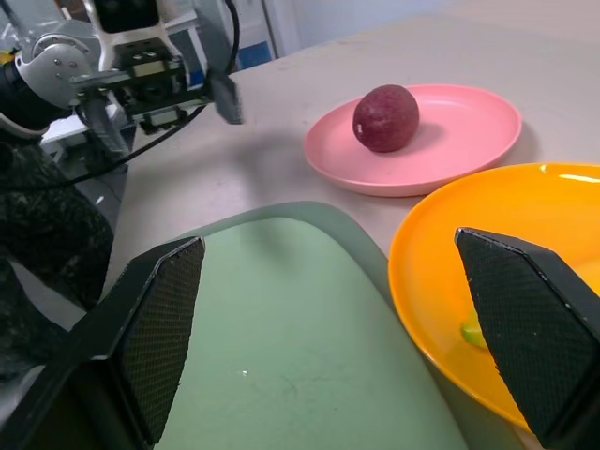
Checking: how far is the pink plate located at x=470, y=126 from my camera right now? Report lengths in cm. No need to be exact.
around 35 centimetres
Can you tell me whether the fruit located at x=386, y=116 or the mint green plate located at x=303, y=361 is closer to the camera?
the mint green plate
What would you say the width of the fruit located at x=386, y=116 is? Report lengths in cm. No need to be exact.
around 6 centimetres
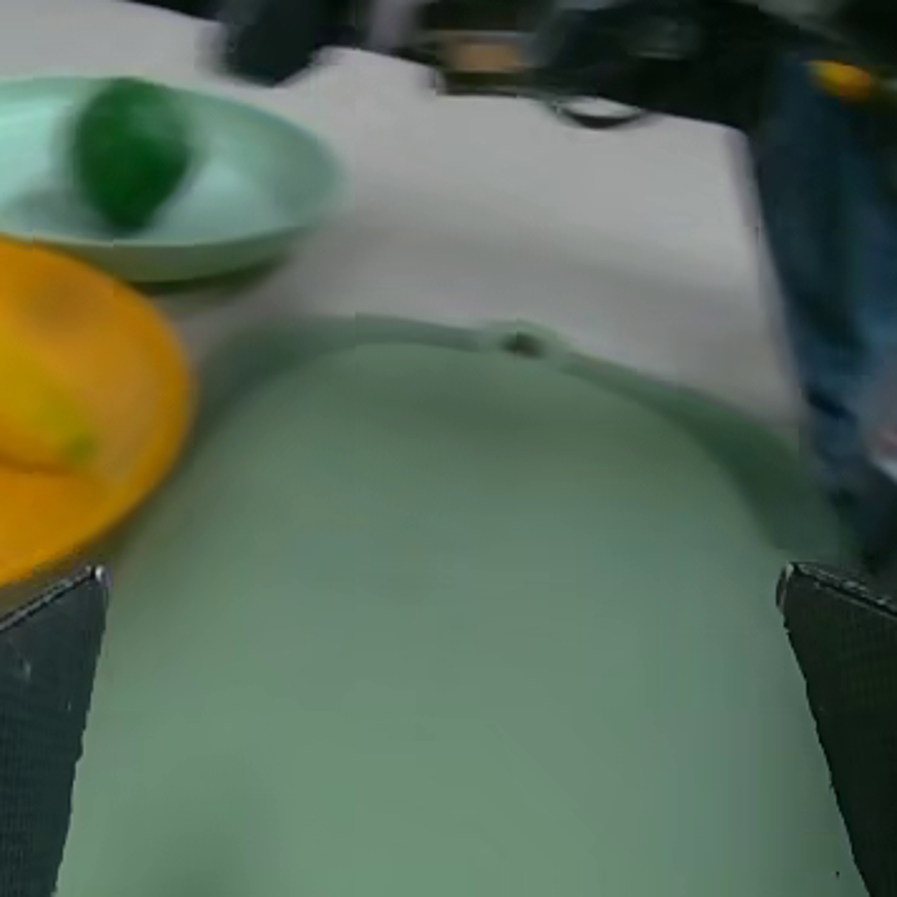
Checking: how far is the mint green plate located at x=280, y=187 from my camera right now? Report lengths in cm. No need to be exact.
around 46 centimetres
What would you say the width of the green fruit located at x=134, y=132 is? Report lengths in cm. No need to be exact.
around 5 centimetres
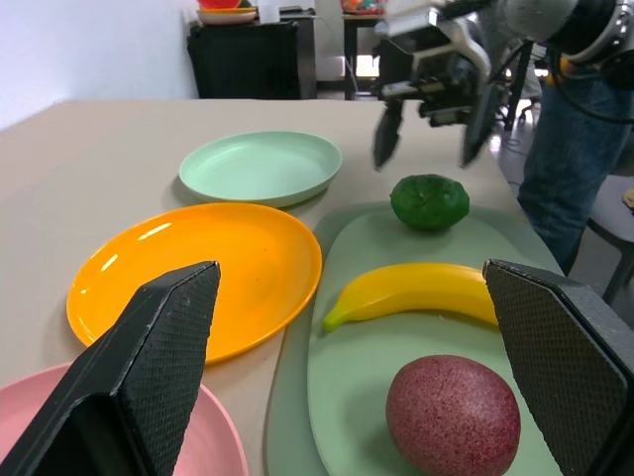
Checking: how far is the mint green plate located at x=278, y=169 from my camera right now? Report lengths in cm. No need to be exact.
around 49 centimetres
